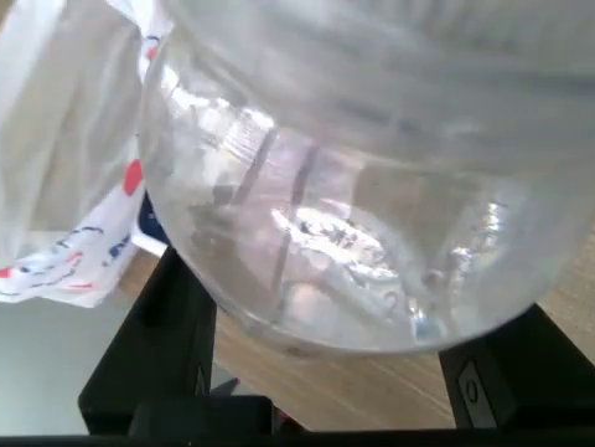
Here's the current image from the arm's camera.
camera depth of the surface at (x=60, y=81):
27 centimeters
estimated depth of the surface at (x=55, y=41):
26 centimeters
nearer the camera, the surface at (x=128, y=288) or the surface at (x=45, y=94):
the surface at (x=45, y=94)
